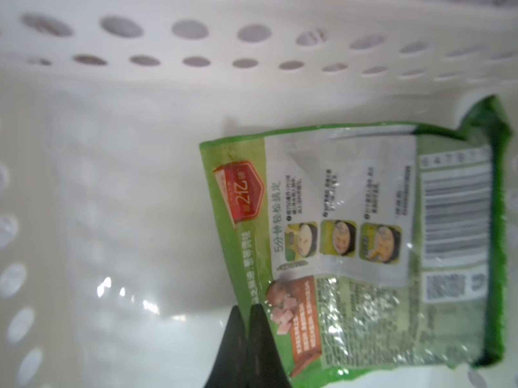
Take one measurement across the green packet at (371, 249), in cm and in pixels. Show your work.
Actual size ≈ 11.1 cm
Edge pixels: (352, 124), (390, 368)
Apparent size = √((390 − 352)² + (368 − 124)²) = 247 px
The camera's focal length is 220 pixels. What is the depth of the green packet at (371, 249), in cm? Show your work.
Depth = focal length × actual size ÷ apparent size = 220 × 11.1 ÷ 247 = 9.9 cm
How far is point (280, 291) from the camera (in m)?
0.096
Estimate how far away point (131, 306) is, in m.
0.100
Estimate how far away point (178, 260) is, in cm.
9.9
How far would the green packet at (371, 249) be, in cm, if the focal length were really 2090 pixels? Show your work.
Depth = focal length × actual size ÷ apparent size = 2090 × 11.1 ÷ 247 = 93.9 cm
